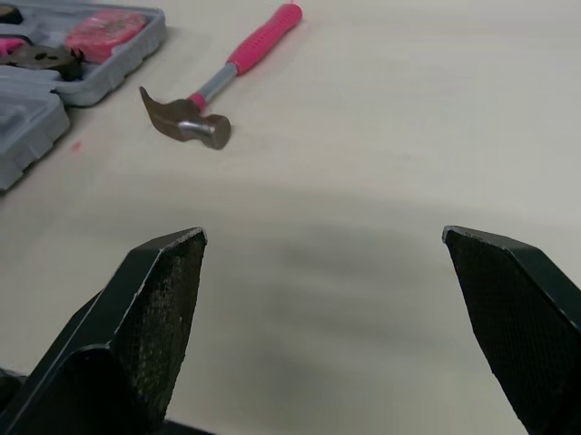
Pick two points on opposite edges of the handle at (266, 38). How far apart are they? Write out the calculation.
Real size ~ 1.9 cm
Edge pixels: (257, 29), (273, 46)
Apparent size = sqrt((273 - 257)**2 + (46 - 29)**2) = 23 px
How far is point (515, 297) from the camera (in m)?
0.070
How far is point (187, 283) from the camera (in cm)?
8.5
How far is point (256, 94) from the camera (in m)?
0.242
